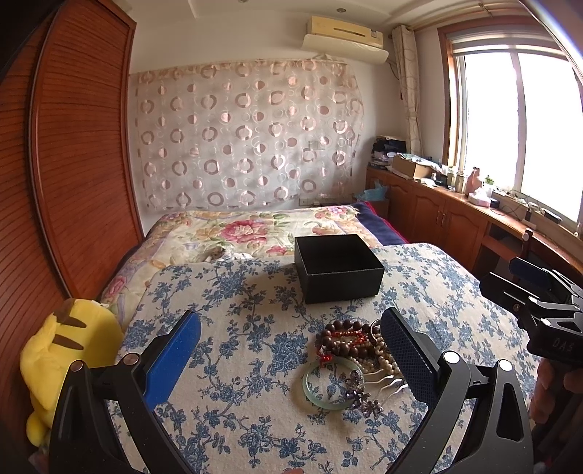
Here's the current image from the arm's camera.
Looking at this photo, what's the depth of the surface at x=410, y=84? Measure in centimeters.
Approx. 152.2 cm.

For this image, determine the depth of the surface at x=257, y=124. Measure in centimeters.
Approx. 183.9 cm.

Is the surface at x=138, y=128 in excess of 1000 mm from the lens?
Yep.

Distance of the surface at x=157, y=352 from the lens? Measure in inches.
Approx. 2.7 in.

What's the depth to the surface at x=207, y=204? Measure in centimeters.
Approx. 208.6 cm.

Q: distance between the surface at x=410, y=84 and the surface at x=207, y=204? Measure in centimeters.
Approx. 238.3 cm.

